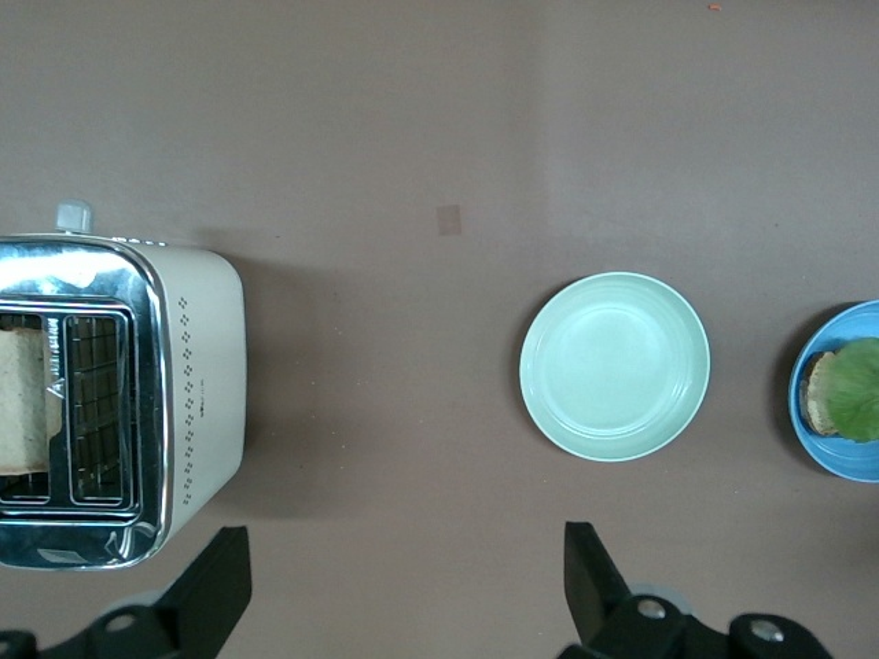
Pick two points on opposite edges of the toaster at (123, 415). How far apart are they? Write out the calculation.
Actual span ≈ 24.5 cm
Endpoints: (123, 239), (123, 567)
Span in pixels = 567 − 239 = 328 px
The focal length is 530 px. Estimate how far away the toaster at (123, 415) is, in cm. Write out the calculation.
Distance = focal length × actual span / span in pixels = 530 × 24.5 / 328 = 39.6 cm
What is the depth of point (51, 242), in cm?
36.5
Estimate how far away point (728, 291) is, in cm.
56.7
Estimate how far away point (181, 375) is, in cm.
40.4
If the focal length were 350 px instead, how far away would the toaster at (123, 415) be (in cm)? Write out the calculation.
Distance = focal length × actual span / span in pixels = 350 × 24.5 / 328 = 26.1 cm
